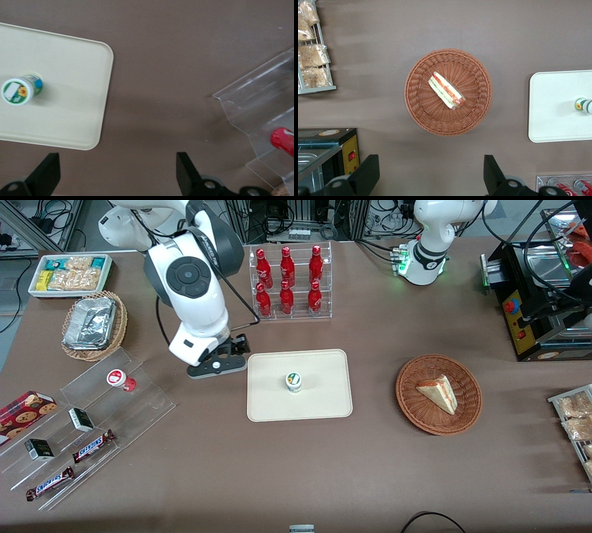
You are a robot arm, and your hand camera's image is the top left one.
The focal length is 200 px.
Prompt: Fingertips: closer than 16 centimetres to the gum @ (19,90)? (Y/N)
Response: N.

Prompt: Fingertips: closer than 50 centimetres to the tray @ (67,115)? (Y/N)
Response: Y.

